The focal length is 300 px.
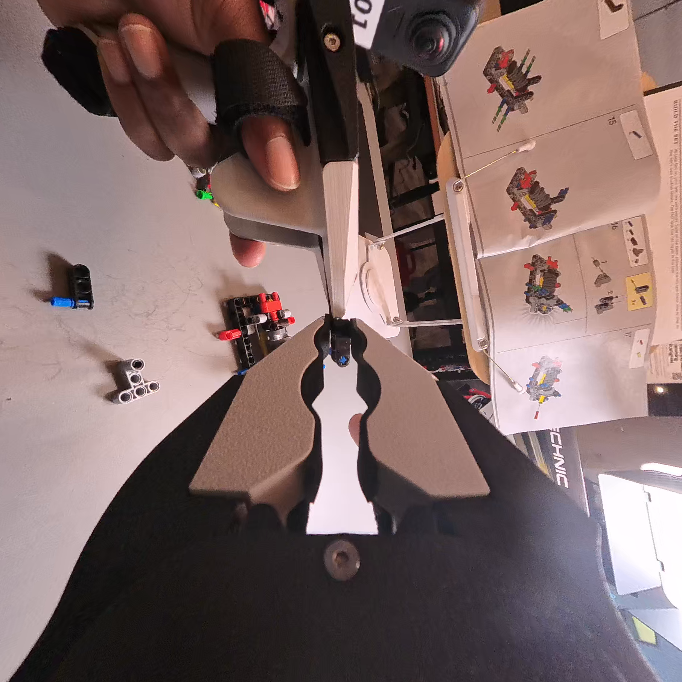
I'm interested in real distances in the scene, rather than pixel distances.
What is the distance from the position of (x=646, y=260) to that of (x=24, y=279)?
1.803ft

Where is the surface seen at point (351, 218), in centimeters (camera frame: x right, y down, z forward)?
(0.4, -5.1, 12.9)

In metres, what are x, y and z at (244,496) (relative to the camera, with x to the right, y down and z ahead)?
(-0.020, 0.032, 0.062)

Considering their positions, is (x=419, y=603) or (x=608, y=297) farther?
(x=608, y=297)

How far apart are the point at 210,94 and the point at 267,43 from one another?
0.110 feet

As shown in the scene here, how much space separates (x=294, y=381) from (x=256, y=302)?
18.6 cm

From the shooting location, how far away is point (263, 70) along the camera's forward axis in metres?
0.108

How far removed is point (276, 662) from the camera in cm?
3.9

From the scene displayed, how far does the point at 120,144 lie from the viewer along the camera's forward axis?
0.196m

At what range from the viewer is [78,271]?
0.164 m

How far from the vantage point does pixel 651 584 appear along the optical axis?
46.2 centimetres

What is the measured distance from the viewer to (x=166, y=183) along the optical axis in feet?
0.721

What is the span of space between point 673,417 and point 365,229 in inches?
174.88

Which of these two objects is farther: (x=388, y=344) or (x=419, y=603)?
(x=388, y=344)

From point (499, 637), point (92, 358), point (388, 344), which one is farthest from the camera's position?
point (92, 358)

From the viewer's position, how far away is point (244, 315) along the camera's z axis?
0.826 ft

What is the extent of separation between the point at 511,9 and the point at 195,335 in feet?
6.856

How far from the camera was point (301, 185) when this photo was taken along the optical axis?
0.420 ft

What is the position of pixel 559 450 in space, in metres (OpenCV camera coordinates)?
(0.344, 0.173, 0.471)

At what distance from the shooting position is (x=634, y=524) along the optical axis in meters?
0.473

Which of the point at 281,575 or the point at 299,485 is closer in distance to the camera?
the point at 281,575

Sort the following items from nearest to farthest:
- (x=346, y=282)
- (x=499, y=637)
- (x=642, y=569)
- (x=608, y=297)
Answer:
(x=499, y=637)
(x=346, y=282)
(x=608, y=297)
(x=642, y=569)

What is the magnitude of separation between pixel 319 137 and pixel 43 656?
147 millimetres
